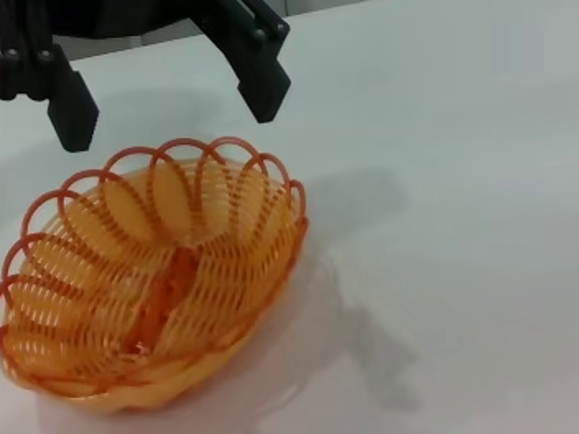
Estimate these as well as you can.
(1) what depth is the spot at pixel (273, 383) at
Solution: around 0.459 metres
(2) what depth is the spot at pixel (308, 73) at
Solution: around 0.713 metres
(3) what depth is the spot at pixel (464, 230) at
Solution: around 0.549 metres
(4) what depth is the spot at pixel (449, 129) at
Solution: around 0.638 metres
